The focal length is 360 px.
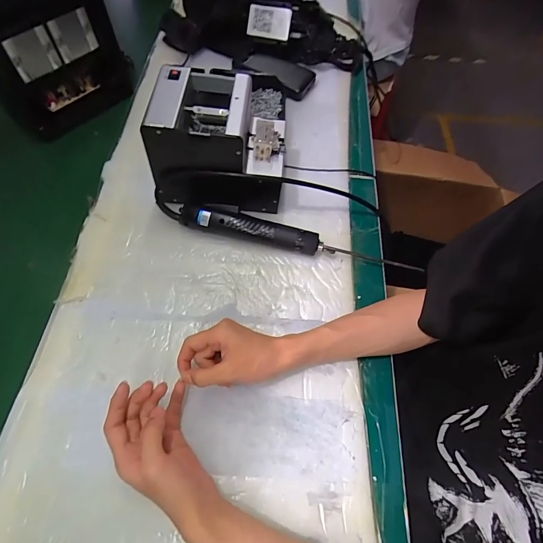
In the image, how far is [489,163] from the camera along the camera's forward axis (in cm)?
165.6

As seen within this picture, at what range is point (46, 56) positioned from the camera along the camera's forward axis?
0.572 metres

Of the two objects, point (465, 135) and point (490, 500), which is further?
point (465, 135)

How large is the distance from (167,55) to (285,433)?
2.398ft

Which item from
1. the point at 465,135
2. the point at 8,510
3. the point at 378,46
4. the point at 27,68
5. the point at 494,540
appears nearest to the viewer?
the point at 494,540

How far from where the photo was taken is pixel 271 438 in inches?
15.69

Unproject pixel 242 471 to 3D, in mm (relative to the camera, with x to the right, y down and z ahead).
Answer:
(-31, 212, 379)

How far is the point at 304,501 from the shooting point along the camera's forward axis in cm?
37.0

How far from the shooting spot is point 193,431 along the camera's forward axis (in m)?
0.395

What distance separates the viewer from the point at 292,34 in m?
0.694

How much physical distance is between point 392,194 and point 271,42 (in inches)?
24.45

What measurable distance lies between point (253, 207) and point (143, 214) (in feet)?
0.527

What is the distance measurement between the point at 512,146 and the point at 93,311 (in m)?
1.916

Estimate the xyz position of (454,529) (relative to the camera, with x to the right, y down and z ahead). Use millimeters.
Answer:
(171, 242, 335)

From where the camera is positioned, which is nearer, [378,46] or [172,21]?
[172,21]

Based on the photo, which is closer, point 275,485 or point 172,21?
point 275,485

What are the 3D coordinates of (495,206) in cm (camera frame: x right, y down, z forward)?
(70.6, -20.4, 112.3)

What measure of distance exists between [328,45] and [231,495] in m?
0.818

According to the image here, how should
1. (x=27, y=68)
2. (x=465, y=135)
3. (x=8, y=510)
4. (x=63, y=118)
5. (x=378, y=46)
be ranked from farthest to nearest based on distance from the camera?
1. (x=465, y=135)
2. (x=378, y=46)
3. (x=63, y=118)
4. (x=27, y=68)
5. (x=8, y=510)

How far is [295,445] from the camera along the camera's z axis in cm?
39.7

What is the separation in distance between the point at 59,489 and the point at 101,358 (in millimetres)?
134

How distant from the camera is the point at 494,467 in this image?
0.953 ft

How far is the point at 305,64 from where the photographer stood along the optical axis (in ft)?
2.308
